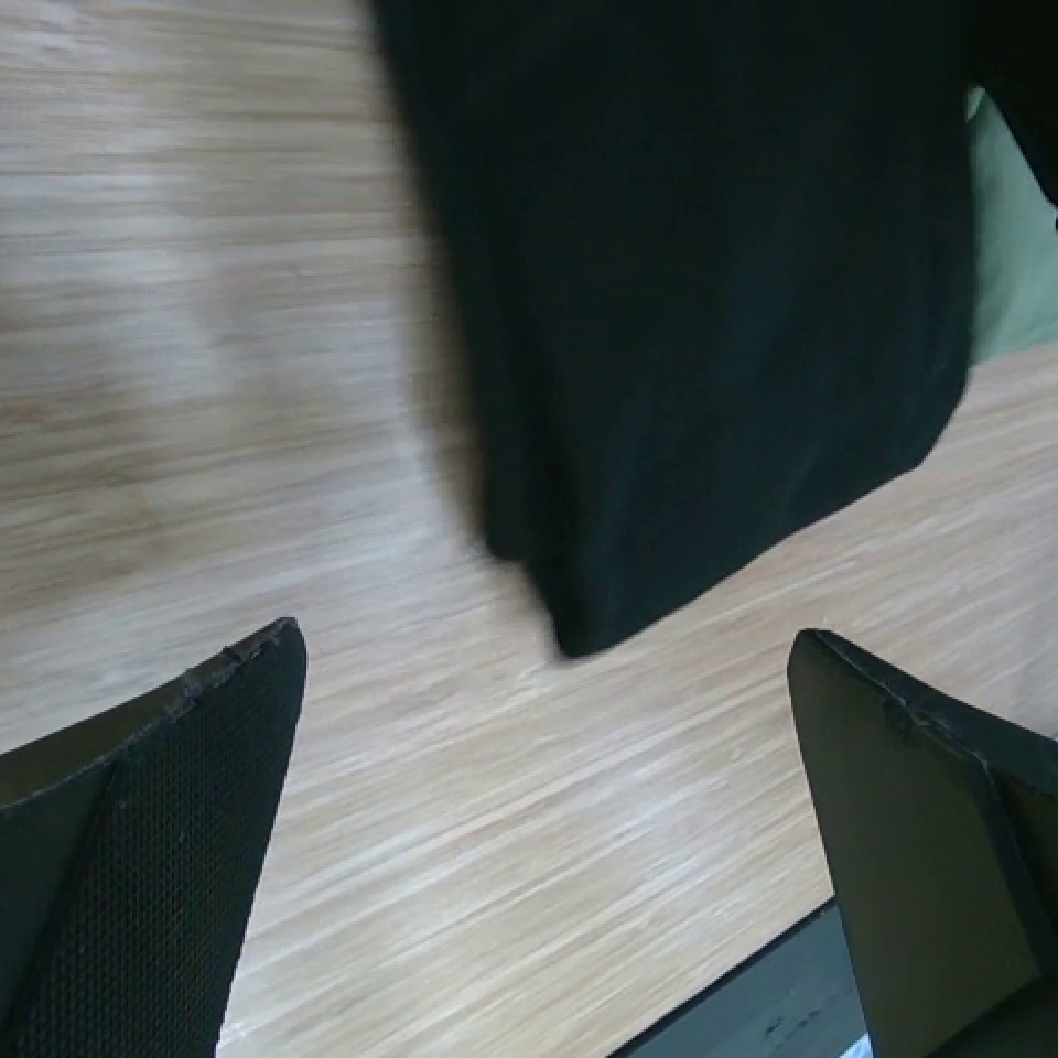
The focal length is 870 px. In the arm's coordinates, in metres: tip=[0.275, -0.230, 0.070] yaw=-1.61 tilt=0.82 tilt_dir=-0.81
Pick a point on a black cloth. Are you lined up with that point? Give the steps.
Black cloth: at (706, 203)
Where the gripper would land, going straight down: (398, 548)
Gap right in the picture ≈ 0.076 m
Gap up in the picture ≈ 0.073 m
Picture right, in the arm's axes = (cos(yaw), sin(yaw)) = (cos(-1.61), sin(-1.61)) = (-0.039, -0.999)
Picture up, in the arm's axes = (-sin(yaw), cos(yaw)) = (0.999, -0.039)
Move = gap right × picture right + gap up × picture up = 0.076 × (-0.039, -0.999) + 0.073 × (0.999, -0.039) = (0.070, -0.079) m
Target = tip + move = (0.275, -0.230) + (0.070, -0.079) = (0.345, -0.309) m
Distance to move = √(0.070² + (-0.079)²) = 0.106 m
Lined up (within 0.02 m)? 0.106 ≥ 0.02, so no
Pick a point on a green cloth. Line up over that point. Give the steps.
Green cloth: at (1043, 292)
Where the gripper would land, going straight down: (398, 548)
Gap right in the picture ≈ 0.228 m
Gap up in the picture ≈ 0.050 m
Picture right, in the arm's axes = (cos(yaw), sin(yaw)) = (cos(-1.61), sin(-1.61)) = (-0.039, -0.999)
Picture up, in the arm's axes = (-sin(yaw), cos(yaw)) = (0.999, -0.039)
Move = gap right × picture right + gap up × picture up = 0.228 × (-0.039, -0.999) + 0.050 × (0.999, -0.039) = (0.041, -0.230) m
Target = tip + move = (0.275, -0.230) + (0.041, -0.230) = (0.316, -0.460) m
Distance to move = √(0.041² + (-0.230)²) = 0.234 m
Lined up already (within 0.02 m)? 0.234 ≥ 0.02, so no
